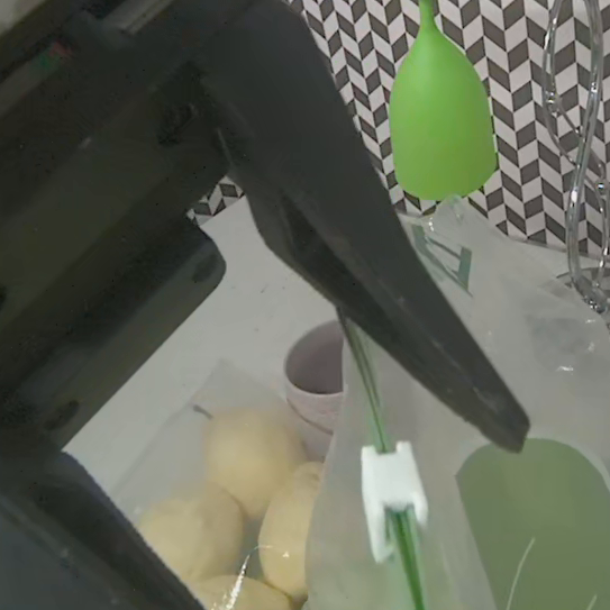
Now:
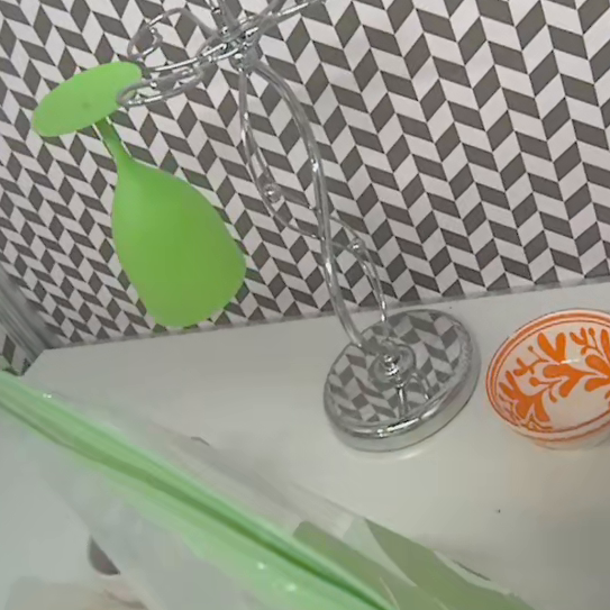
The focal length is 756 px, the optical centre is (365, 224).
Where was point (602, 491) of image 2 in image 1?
out of view
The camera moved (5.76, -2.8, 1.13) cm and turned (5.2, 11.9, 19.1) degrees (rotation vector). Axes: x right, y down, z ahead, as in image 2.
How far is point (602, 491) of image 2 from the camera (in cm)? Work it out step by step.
Same point in image 1: out of view, so can't triangulate
Estimated depth ≈ 48.5 cm
